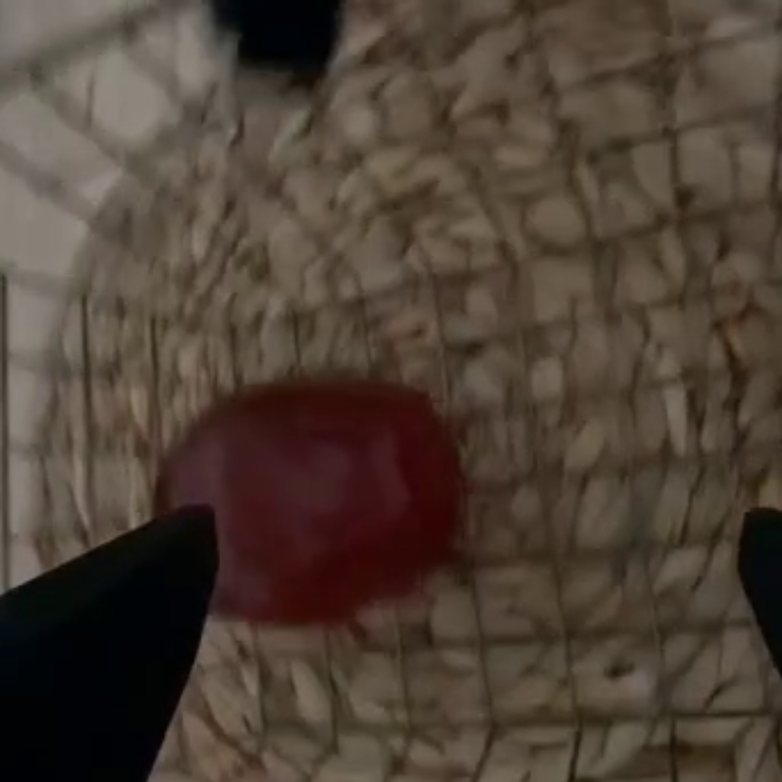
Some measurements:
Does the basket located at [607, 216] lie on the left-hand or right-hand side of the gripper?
Right.

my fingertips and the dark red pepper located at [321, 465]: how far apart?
Around 108 mm.

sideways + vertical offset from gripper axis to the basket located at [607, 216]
Right: 51 mm; up: 34 mm.

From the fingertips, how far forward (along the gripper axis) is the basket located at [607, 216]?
Around 162 mm.

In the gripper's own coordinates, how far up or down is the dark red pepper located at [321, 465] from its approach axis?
Down: 29 mm.

